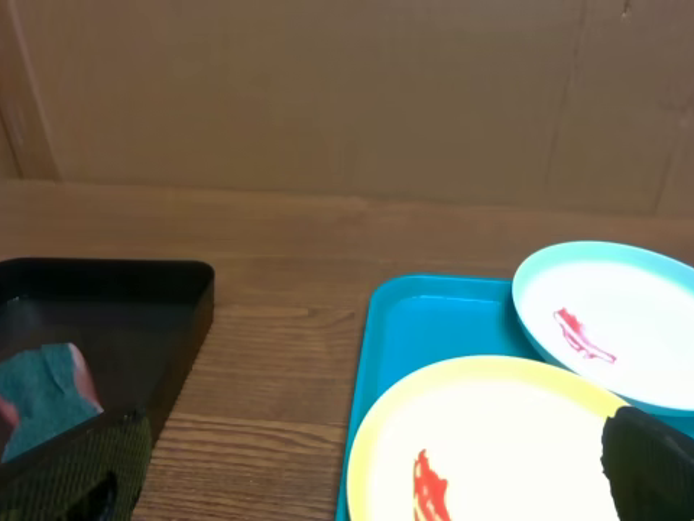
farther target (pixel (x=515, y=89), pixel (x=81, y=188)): pixel (x=81, y=188)
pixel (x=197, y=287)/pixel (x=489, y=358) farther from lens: pixel (x=197, y=287)
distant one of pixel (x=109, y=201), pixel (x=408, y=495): pixel (x=109, y=201)
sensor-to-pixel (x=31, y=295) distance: 41 cm
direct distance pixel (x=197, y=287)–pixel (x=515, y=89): 42 cm
